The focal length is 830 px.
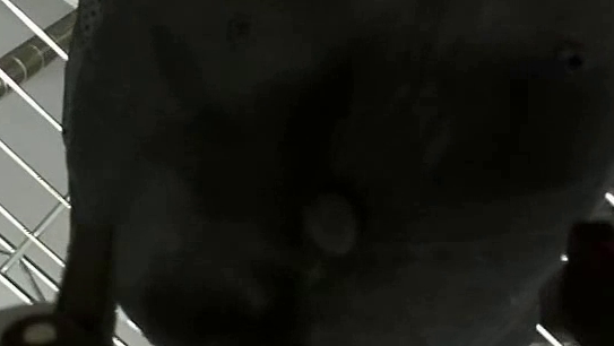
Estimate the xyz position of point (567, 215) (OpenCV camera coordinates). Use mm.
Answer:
(65, 11, 224)

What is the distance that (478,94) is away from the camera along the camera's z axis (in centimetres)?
22.3

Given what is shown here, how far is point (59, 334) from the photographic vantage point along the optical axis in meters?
0.112

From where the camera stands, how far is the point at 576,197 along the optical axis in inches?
8.77

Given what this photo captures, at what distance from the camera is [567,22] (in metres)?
0.219

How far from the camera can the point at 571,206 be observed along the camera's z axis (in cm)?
22.3

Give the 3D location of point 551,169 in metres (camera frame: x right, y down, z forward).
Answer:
(0.061, -0.001, 0.222)

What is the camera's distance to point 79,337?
112 millimetres

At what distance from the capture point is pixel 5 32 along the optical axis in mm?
1141

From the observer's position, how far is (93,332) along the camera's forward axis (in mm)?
121

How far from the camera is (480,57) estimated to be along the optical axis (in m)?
0.221

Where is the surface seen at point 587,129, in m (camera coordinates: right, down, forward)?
(0.069, -0.011, 0.220)
